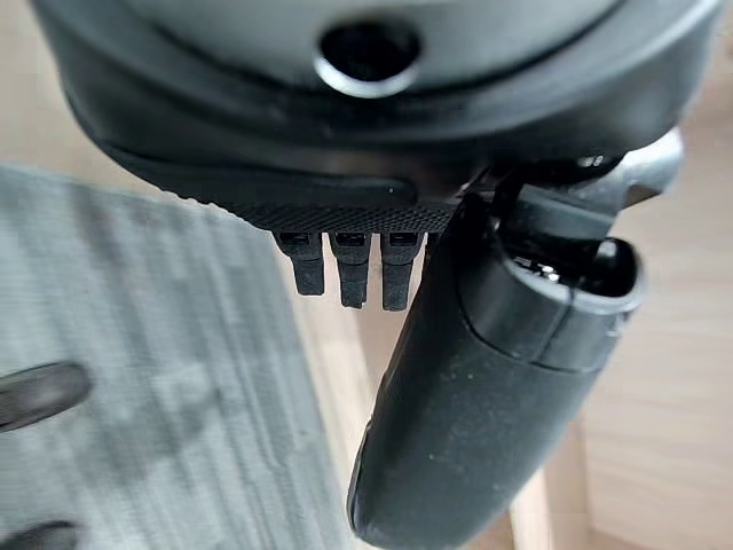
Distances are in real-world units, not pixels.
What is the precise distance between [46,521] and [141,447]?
13.5cm

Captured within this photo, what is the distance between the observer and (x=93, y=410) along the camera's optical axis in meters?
0.505

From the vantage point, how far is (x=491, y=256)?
0.055m

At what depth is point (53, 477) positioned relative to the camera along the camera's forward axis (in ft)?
1.547

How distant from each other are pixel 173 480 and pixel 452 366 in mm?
699

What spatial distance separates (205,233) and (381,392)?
25.22 inches

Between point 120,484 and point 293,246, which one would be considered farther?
point 120,484

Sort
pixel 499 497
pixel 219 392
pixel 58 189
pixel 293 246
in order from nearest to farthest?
pixel 499 497 < pixel 293 246 < pixel 58 189 < pixel 219 392

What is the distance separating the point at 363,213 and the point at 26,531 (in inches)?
27.00

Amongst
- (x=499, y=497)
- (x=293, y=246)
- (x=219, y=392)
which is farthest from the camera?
(x=219, y=392)

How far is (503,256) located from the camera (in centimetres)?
5.4

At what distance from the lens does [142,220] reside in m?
0.556

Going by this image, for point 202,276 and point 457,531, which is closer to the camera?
point 457,531

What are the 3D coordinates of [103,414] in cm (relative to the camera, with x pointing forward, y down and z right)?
(51.3, 18.4, -41.1)

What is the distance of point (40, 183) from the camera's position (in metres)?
0.469

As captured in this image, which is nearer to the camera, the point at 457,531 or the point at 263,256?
the point at 457,531

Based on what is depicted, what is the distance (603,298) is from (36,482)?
2.270 ft

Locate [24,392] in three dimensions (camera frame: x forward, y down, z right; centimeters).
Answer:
(45.3, 13.5, -47.1)

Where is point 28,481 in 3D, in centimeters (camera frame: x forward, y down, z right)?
(45.3, 25.5, -47.1)

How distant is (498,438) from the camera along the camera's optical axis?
2.60 inches

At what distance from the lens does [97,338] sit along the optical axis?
51.1 centimetres

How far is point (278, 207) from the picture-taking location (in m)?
0.080

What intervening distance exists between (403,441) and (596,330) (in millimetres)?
42
